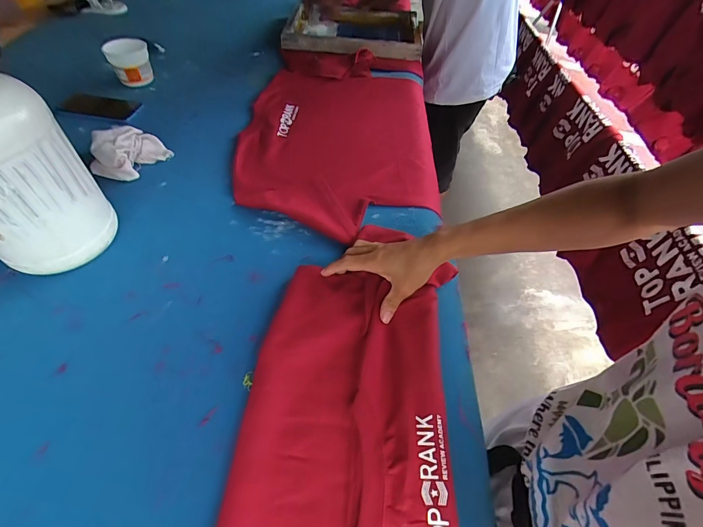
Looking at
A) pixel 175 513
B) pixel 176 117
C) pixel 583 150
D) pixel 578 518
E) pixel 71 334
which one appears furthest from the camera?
pixel 583 150

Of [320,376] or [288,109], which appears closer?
[320,376]

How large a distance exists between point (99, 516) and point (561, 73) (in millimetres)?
1896

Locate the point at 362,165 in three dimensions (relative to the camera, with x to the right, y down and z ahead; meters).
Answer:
(0.021, -0.192, 0.691)

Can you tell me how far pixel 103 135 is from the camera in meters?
0.636

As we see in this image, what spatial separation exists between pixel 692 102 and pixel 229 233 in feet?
3.446

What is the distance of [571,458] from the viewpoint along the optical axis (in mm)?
312

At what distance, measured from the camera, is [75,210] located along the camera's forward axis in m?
0.465

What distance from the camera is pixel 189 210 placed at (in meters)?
0.604

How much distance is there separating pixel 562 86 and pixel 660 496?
164.0 centimetres

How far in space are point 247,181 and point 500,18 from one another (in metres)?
0.833

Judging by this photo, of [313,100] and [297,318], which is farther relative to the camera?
[313,100]

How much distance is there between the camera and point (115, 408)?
1.353 feet

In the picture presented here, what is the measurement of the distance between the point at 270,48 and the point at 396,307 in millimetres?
858

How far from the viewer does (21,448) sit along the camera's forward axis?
0.378 metres

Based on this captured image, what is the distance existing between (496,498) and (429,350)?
174mm

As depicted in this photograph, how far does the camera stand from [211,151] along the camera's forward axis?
2.318 feet

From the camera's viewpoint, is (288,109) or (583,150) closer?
(288,109)

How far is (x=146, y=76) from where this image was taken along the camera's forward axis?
827mm

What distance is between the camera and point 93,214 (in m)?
0.498

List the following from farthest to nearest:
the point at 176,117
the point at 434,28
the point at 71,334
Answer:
the point at 434,28 → the point at 176,117 → the point at 71,334

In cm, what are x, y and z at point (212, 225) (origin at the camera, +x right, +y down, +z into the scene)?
(-23.0, -6.3, 58.7)

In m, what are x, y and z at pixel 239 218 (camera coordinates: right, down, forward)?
(-0.190, -0.076, 0.597)
